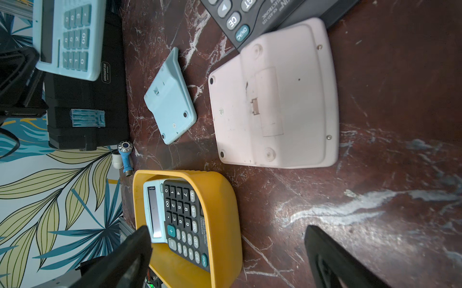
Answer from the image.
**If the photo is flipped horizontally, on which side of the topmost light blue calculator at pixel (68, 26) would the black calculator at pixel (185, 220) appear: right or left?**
left

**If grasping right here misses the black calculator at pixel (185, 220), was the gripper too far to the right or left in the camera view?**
right

